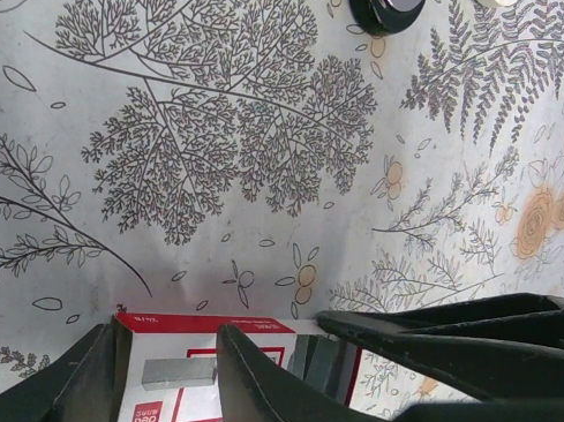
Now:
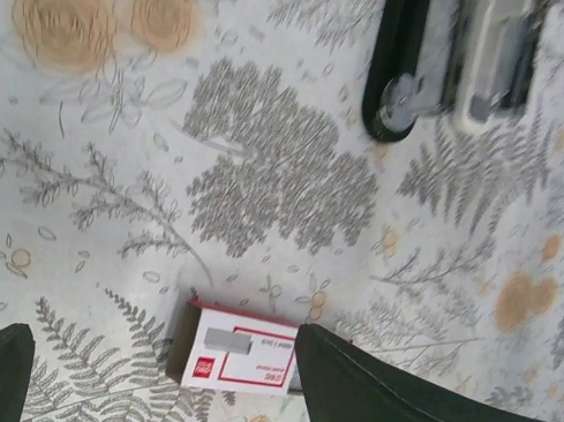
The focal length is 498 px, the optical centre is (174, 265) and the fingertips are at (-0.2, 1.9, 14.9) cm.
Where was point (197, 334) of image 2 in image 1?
[129, 374]
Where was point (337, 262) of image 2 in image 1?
[327, 219]
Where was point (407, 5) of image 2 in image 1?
out of view
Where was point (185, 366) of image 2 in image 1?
out of view
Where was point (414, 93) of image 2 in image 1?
out of view
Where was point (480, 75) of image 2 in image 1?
out of view
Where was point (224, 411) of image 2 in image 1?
out of view
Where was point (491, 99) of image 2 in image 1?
out of view
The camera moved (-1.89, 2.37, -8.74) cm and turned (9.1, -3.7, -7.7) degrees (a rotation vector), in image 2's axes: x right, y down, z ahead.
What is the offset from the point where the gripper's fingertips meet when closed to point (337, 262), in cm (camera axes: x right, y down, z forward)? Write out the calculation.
In image 1: (327, 219)
Lens distortion: small
With the camera's turn undone = (327, 219) rotated by (-9.1, 3.7, 7.7) degrees = (363, 322)
Disparity in y = 322 - 262 = 60 px
Pixels from centre = 322 - 265 = 57 px
Depth = (focal length * move down - pixels from centre * move ahead) / disparity = (498 * 2.37 - 57 * (-8.74)) / 60 = (1180.26 - (-498.18)) / 60 = 1678.44 / 60 = 28.0 cm
Right of the camera = (x - centre x) * depth / focal length = (337 - 174) * 28.0 / 498 = 9.2 cm
Down from the camera = (y - centre y) * depth / focal length = (262 - 265) * 28.0 / 498 = -0.2 cm
Offset = (right, down, depth) - fingertips = (9.2, -0.2, 28.0) - (-0.2, 1.9, 14.9) = (9.4, -2.1, 13.1) cm
Between the fingers? no
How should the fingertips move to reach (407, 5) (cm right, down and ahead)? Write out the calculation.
In image 1: out of view, so can't triangulate
Depth by eye ~ 25.3 cm
Right of the camera ~ 12.0 cm
Down from the camera ~ -13.4 cm
Offset = (right, down, depth) - fingertips = (12.0, -13.4, 25.3) - (-0.2, 1.9, 14.9) = (12.2, -15.3, 10.4) cm
Between the fingers? no
